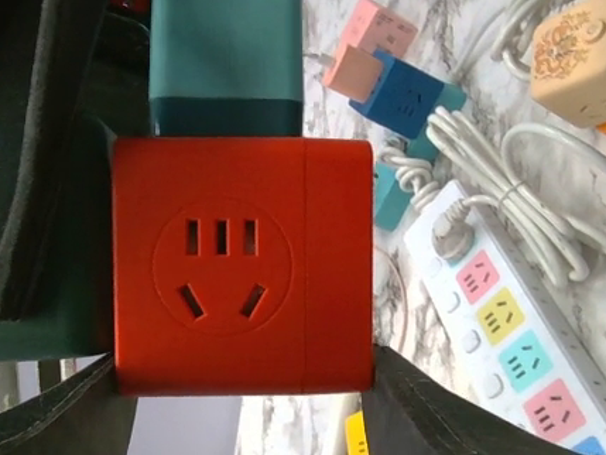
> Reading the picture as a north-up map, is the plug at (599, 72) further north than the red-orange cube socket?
yes
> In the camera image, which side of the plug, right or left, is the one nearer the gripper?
left
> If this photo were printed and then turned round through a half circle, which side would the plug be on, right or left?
left
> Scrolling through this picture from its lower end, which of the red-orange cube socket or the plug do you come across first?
the red-orange cube socket
